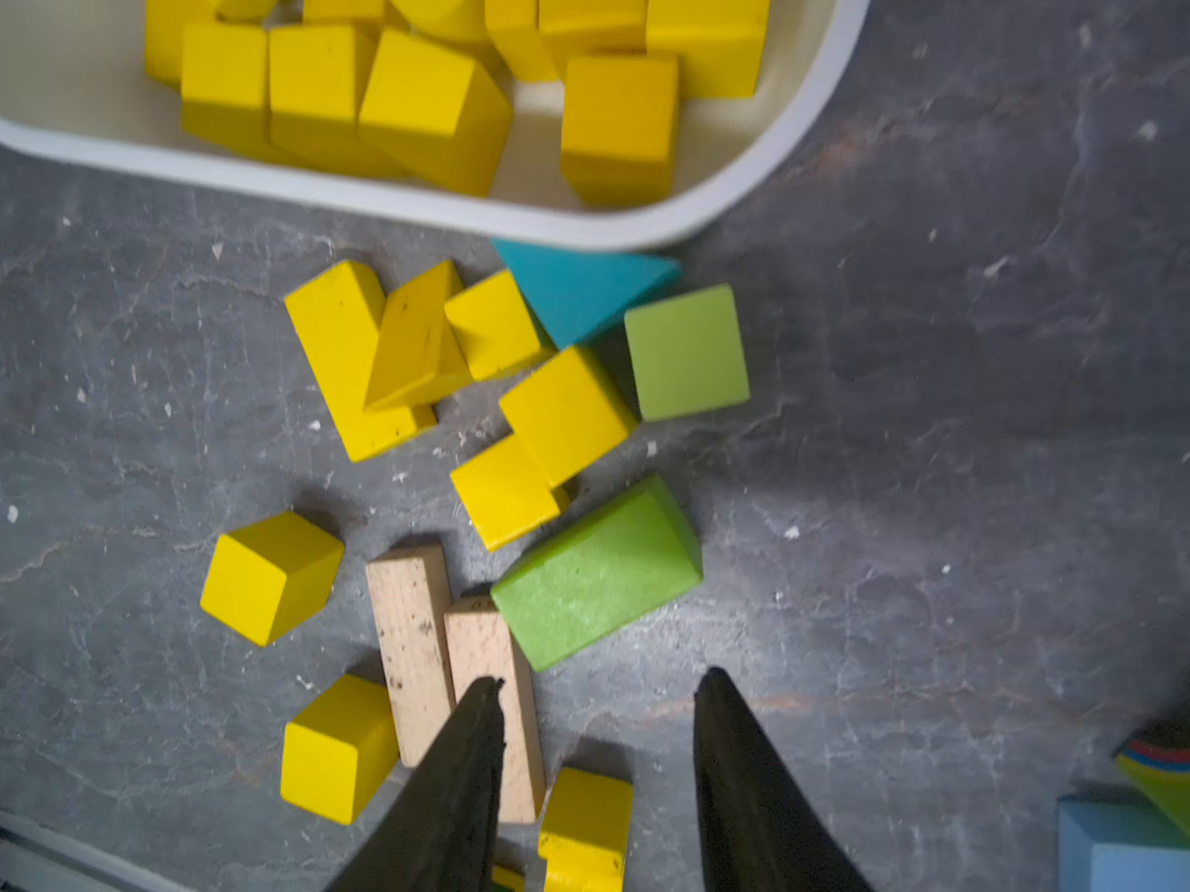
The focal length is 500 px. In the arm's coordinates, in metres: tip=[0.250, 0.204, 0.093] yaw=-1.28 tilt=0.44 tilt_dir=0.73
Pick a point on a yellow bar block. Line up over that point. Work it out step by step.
Yellow bar block: pixel (438, 113)
Where the gripper would land: (632, 600)
Offset right in the image ≈ -0.056 m
Offset up in the image ≈ 0.131 m
Image right, in the arm's axes = (cos(yaw), sin(yaw)) = (cos(-1.28), sin(-1.28)) = (0.287, -0.958)
Image up, in the arm's axes = (-sin(yaw), cos(yaw)) = (0.958, 0.287)
Move = offset right · image right + offset up · image up = -0.056 · (0.287, -0.958) + 0.131 · (0.958, 0.287) = (0.109, 0.091) m
Target = tip + move = (0.250, 0.204) + (0.109, 0.091) = (0.359, 0.295) m
Length of the move = √(0.109² + 0.091²) = 0.142 m
Lined up before the move (within 0.02 m)? 0.142 ≥ 0.02, so no
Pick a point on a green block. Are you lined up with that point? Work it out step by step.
Green block: pixel (627, 559)
Where the gripper would land: (632, 600)
Offset right in the image ≈ -0.002 m
Offset up in the image ≈ 0.012 m
Image right, in the arm's axes = (cos(yaw), sin(yaw)) = (cos(-1.28), sin(-1.28)) = (0.287, -0.958)
Image up, in the arm's axes = (-sin(yaw), cos(yaw)) = (0.958, 0.287)
Move = offset right · image right + offset up · image up = -0.002 · (0.287, -0.958) + 0.012 · (0.958, 0.287) = (0.011, 0.005) m
Target = tip + move = (0.250, 0.204) + (0.011, 0.005) = (0.261, 0.209) m
Length of the move = √(0.011² + 0.005²) = 0.012 m
Lined up (within 0.02 m)? 0.012 < 0.02, so yes
